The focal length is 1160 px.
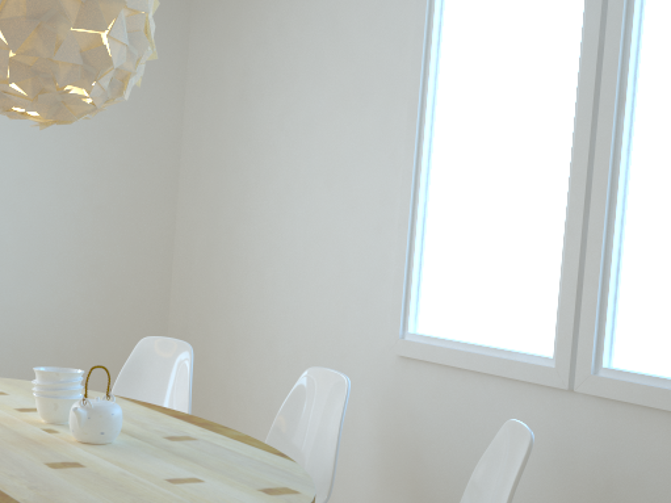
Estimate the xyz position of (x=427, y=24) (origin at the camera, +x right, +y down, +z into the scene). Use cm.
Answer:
(35, -87, 452)

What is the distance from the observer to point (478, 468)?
3.17 meters

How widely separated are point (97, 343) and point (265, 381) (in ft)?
3.44

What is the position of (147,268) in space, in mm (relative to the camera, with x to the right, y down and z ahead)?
(-983, 89, 6029)

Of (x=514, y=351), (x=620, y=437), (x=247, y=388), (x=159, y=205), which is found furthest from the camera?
(x=159, y=205)

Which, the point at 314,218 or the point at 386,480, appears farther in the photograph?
the point at 314,218

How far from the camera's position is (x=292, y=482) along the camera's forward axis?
286cm

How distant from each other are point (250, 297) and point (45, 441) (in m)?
2.45

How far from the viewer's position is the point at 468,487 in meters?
3.19

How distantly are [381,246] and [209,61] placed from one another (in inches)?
68.4

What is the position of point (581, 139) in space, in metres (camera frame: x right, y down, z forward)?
(0.80, -0.36, 3.86)

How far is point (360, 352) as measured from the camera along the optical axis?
480 centimetres

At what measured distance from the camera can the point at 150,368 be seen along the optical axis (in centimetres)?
447

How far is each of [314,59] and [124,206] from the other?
4.56 feet

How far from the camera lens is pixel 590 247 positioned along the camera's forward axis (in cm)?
380

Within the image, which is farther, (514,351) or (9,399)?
(514,351)

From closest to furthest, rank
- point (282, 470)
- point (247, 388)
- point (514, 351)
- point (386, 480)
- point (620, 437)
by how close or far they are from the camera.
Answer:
point (282, 470) < point (620, 437) < point (514, 351) < point (386, 480) < point (247, 388)

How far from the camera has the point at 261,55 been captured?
218 inches

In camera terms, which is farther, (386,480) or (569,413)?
(386,480)

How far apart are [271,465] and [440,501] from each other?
1.48 m

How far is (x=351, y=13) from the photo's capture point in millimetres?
4976

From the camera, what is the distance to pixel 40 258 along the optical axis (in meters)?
5.67

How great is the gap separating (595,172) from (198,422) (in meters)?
1.50
